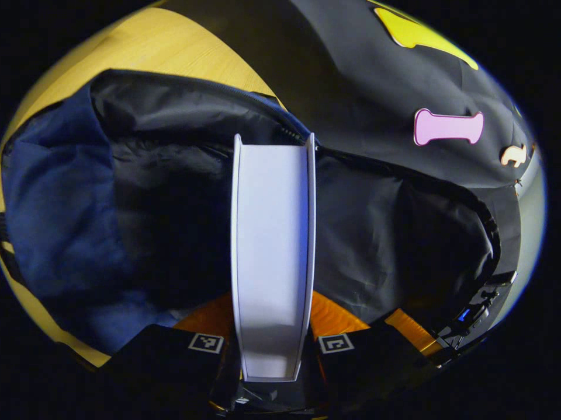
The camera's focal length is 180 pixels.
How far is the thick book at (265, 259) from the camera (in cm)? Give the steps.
Real size ~ 4.2 cm
Opposite edges: (231, 259), (313, 259)
Size in pixels = 313 - 231 = 82 px
Distance = focal length * real size / size in pixels = 180 * 4.2 / 82 = 9.2 cm
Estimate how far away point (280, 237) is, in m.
0.092
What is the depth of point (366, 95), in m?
0.303
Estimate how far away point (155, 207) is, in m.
0.149
